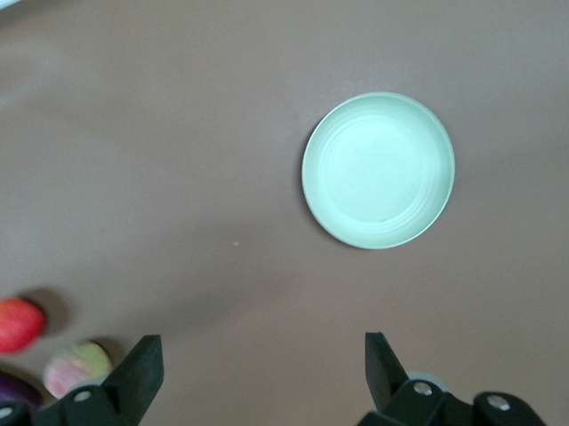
the point at 73,406 depth value (cm): 10
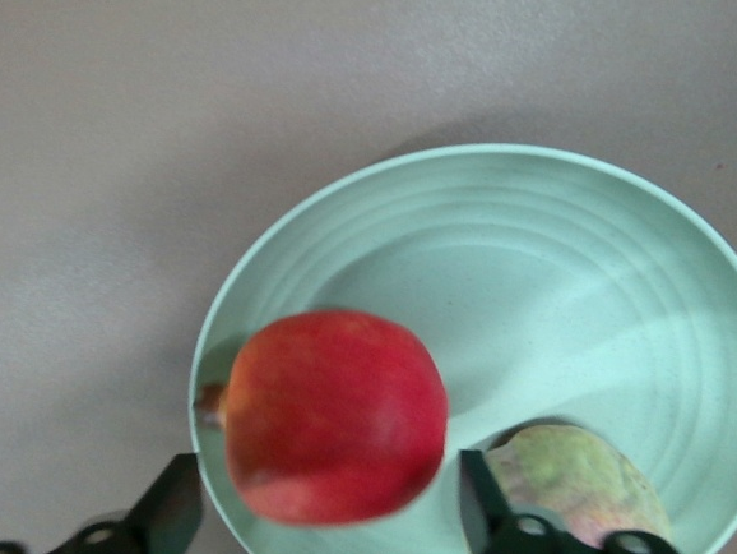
the point at 120,165 depth value (cm): 19
